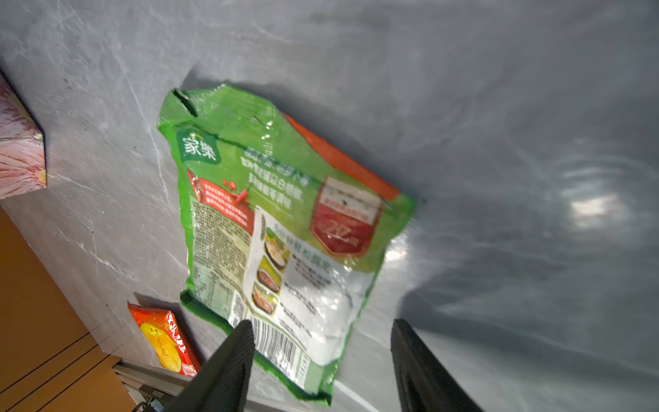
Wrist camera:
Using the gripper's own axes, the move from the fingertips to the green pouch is 14 millimetres left, 37 millimetres up and 22 millimetres forward.
